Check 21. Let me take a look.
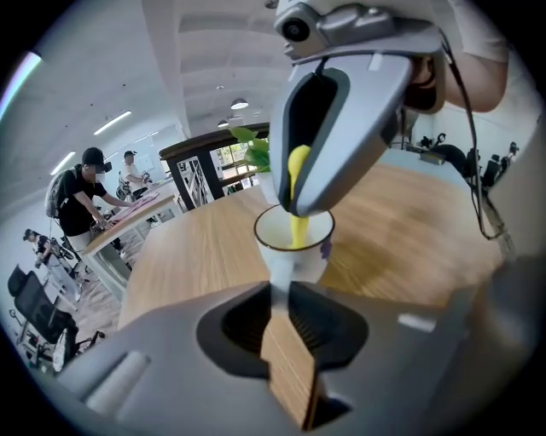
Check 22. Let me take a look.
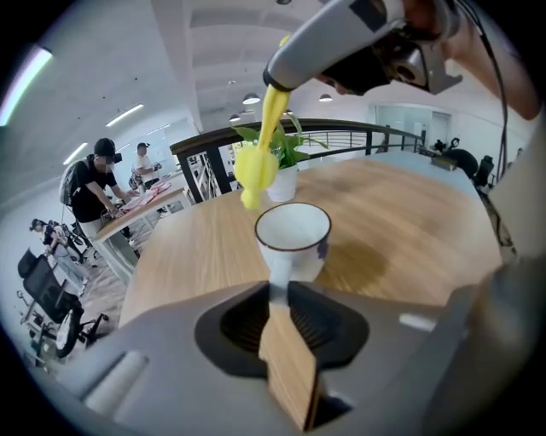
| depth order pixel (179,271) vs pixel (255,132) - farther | Pixel (255,132). |
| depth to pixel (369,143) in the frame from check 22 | 1.04 m. |
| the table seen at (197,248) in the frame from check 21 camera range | 0.26 m. |
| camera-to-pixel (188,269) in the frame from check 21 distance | 0.21 m. |
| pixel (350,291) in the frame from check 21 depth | 0.14 m. |
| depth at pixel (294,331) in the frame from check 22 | 0.12 m. |
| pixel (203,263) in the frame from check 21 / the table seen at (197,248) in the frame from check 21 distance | 0.06 m. |
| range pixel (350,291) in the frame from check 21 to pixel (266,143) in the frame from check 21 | 0.37 m. |
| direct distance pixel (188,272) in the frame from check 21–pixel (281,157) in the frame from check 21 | 0.25 m. |
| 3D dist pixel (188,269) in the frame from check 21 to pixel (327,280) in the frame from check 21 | 0.24 m. |
